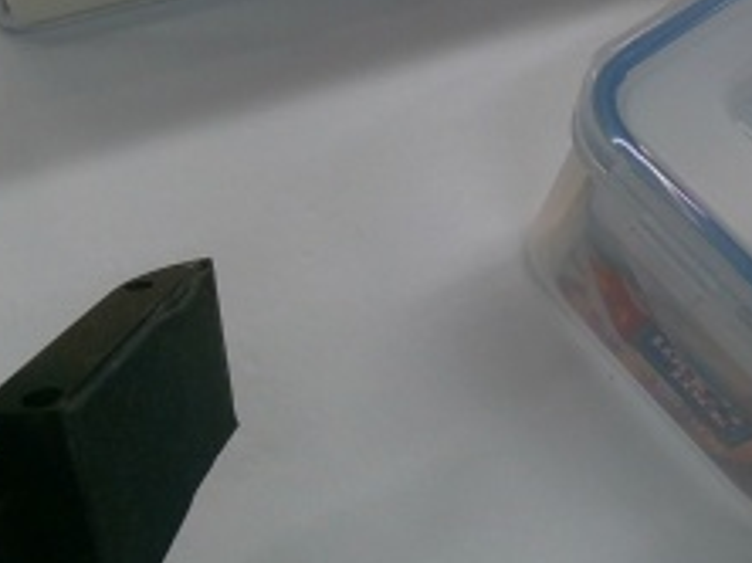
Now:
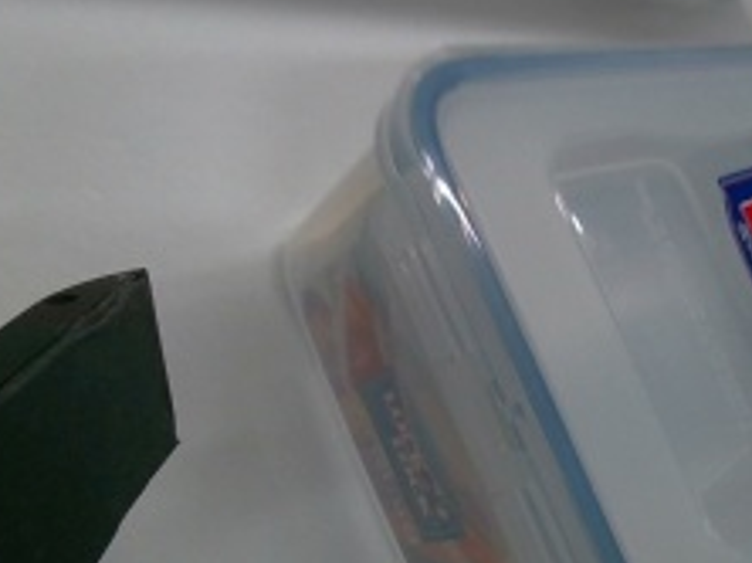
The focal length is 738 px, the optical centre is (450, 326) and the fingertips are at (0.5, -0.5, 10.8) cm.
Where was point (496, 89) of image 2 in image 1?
[661, 58]
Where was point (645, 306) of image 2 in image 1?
out of view
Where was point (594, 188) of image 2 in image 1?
out of view
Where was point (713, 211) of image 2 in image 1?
out of view
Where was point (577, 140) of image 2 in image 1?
[747, 70]
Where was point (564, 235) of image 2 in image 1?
out of view
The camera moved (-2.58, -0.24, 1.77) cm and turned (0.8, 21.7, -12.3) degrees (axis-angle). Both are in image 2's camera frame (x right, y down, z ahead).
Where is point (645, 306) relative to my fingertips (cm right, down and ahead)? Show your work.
Same point in image 1: out of view, so can't triangulate
Estimated depth ≈ 13.6 cm
Right of the camera = (x − centre x) × depth / focal length = (645 − 450) × 13.6 / 738 = 3.6 cm
Down from the camera = (y − centre y) × depth / focal length = (306 − 326) × 13.6 / 738 = -0.4 cm
Offset = (right, down, depth) − fingertips = (3.6, -0.4, 13.6) − (0.5, -0.5, 10.8) = (3.1, 0.1, 2.8) cm
Would closing now pinch that exact spot? no
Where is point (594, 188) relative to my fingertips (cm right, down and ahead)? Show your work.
Same point in image 1: out of view, so can't triangulate
Estimated depth ≈ 13.9 cm
Right of the camera = (x − centre x) × depth / focal length = (594 − 450) × 13.9 / 738 = 2.7 cm
Down from the camera = (y − centre y) × depth / focal length = (188 − 326) × 13.9 / 738 = -2.6 cm
Offset = (right, down, depth) − fingertips = (2.7, -2.6, 13.9) − (0.5, -0.5, 10.8) = (2.2, -2.1, 3.1) cm
Would closing now pinch that exact spot? no
